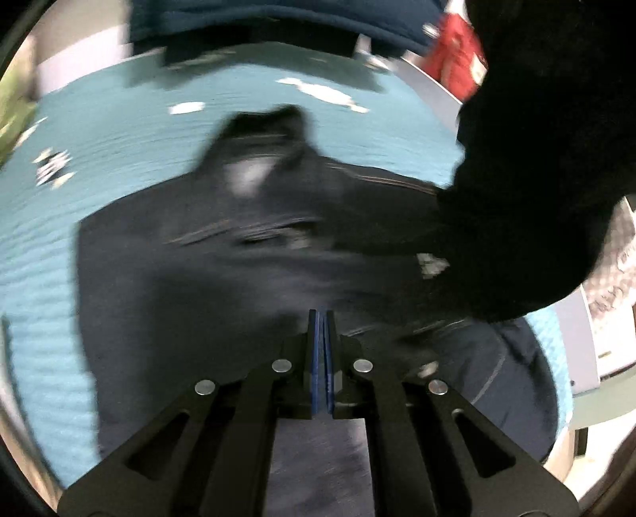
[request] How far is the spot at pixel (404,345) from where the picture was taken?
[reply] Somewhere near 8.7 inches.
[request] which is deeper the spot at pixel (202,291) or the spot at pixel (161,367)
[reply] The farther one is the spot at pixel (202,291).
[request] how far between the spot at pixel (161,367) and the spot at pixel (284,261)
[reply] Approximately 5.8 inches.
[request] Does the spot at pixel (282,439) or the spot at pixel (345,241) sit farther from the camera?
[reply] The spot at pixel (345,241) is further away.
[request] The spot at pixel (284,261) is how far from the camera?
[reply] It's 8.9 inches away.
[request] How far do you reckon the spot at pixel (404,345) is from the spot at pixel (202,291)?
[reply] Around 7.8 inches.
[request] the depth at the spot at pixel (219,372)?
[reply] Somewhere near 6.7 inches.
